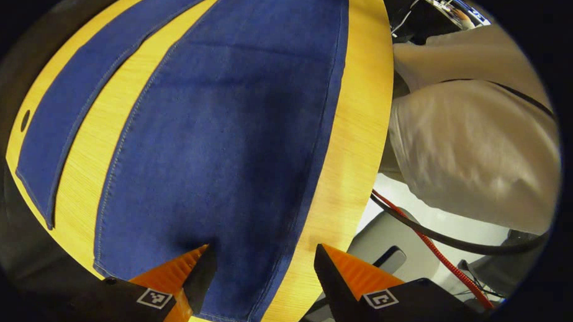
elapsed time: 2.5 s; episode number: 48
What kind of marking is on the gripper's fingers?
Each finger has a small black-and-white square marker that looks like a printed code.
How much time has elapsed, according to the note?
2.5 seconds
For this image, determine the depth of point (261, 226). Use metres.
0.137 meters
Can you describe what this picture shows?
A fisheye view from a gripper with two orange-and-black fingers shows dark blue fabric pieces lying on a yellowish wooden surface, with a person in beige clothing, a red cable and a black cable off to the right.
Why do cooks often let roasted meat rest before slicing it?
Resting helps the meat hold on to its juices when it's cut.
